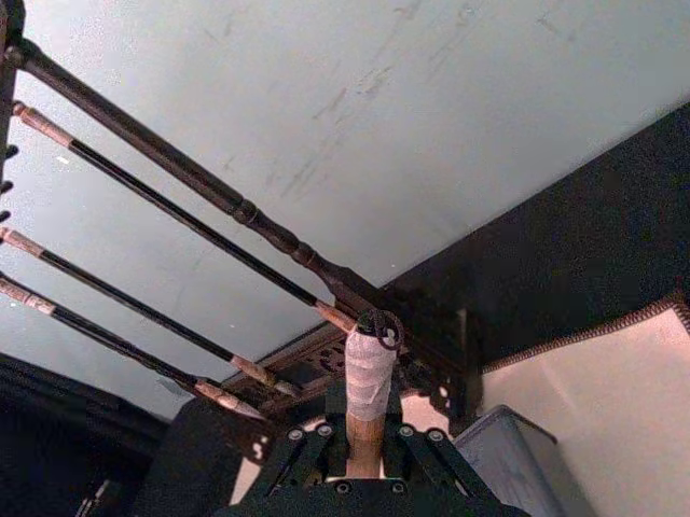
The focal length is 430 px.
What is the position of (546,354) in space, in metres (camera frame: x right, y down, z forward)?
(0.131, 0.062, 0.271)

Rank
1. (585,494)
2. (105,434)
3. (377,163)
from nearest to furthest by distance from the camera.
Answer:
(585,494)
(377,163)
(105,434)

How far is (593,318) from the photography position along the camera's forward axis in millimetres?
263

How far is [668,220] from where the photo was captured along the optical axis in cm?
25.8

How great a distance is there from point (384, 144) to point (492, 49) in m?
0.112

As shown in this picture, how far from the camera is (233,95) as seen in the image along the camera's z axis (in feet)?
1.200

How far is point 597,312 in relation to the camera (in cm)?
26.3

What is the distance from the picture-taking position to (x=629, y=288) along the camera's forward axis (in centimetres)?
25.5

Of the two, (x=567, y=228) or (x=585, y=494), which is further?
(x=567, y=228)

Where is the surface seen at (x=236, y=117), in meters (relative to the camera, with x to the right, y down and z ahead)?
(-0.096, -0.127, 0.382)

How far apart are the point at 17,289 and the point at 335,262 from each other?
11.84 inches

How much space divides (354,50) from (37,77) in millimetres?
208

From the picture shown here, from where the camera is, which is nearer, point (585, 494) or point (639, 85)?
point (585, 494)

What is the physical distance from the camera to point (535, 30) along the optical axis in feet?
0.943

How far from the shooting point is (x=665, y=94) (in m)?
0.299

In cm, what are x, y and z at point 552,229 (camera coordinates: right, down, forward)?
(16.5, -2.3, 33.2)

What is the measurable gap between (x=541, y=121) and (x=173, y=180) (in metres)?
0.359

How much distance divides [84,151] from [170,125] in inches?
8.16

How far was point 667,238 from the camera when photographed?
0.252 meters

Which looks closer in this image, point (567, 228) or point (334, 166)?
point (567, 228)

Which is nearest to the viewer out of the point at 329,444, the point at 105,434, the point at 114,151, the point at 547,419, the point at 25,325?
the point at 329,444

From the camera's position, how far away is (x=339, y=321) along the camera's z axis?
266 millimetres

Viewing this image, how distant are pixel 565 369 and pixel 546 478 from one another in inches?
3.31
